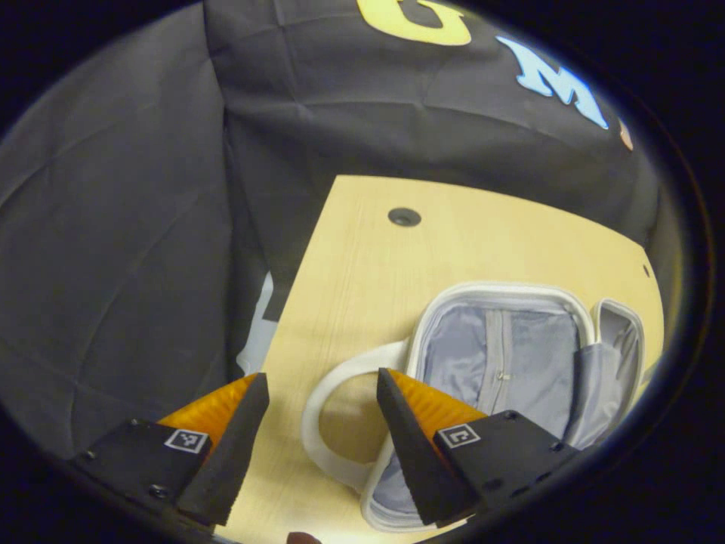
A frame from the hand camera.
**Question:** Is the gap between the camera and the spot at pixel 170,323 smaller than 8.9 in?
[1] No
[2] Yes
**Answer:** [1]

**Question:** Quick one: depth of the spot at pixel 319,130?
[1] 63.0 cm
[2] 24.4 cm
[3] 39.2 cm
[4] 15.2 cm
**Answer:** [1]

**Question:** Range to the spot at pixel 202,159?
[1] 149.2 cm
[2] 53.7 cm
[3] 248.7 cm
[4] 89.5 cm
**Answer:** [2]

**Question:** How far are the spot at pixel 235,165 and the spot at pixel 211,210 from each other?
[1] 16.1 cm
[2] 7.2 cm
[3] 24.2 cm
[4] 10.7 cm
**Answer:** [3]

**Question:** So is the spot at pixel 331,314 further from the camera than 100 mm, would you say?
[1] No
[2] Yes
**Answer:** [2]

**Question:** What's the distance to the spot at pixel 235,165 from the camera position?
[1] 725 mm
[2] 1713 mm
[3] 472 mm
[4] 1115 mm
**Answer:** [1]

